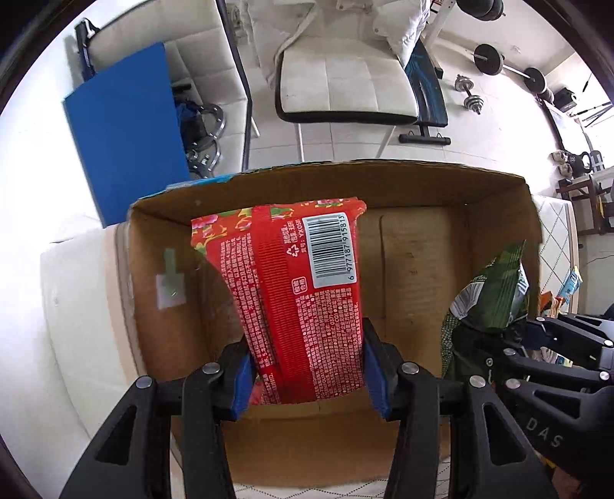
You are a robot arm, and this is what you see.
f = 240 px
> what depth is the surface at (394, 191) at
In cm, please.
I'd estimate 19.0 cm.
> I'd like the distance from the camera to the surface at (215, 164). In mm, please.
About 555 mm from the camera.
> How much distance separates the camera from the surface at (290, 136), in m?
Roughly 0.986 m from the viewpoint.
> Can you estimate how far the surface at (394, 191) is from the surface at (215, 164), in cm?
It comes to 52.5 cm.
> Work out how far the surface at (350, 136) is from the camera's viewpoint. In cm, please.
The depth is 99.0 cm.
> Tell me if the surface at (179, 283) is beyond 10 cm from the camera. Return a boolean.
true
